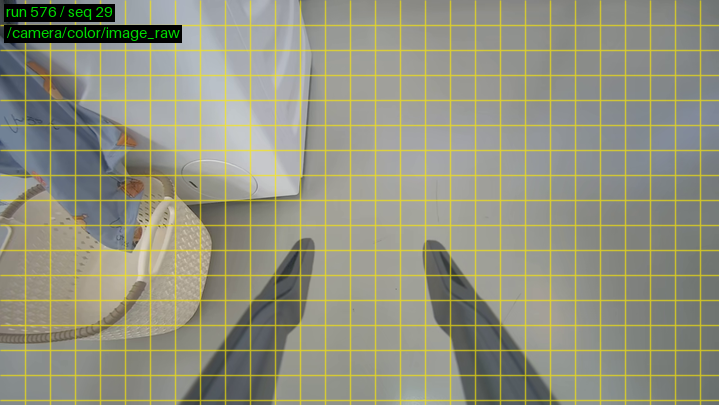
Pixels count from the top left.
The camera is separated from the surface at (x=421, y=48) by 67 cm.
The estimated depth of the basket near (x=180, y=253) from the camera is 35 cm.
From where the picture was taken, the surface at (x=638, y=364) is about 31 cm away.
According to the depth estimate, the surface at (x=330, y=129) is 57 cm from the camera.
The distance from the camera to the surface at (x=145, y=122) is 32 cm.
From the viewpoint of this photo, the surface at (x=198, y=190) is 45 cm away.
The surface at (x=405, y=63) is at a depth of 65 cm.
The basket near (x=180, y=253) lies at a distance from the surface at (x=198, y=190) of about 14 cm.
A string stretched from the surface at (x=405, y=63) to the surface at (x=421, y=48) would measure 7 cm.
